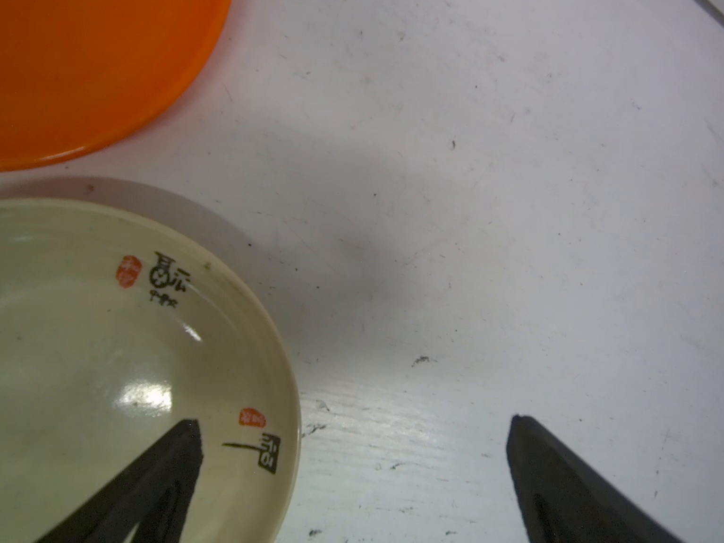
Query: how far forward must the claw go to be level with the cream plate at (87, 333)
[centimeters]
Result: around 2.3 cm
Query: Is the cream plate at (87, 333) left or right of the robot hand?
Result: left
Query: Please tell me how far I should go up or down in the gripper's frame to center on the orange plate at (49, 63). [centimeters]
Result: 9.4 cm up
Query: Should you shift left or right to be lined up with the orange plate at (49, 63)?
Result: left
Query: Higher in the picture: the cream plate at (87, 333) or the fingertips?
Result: the cream plate at (87, 333)
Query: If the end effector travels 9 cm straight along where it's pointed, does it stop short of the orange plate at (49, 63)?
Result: no
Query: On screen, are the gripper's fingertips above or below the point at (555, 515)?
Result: above
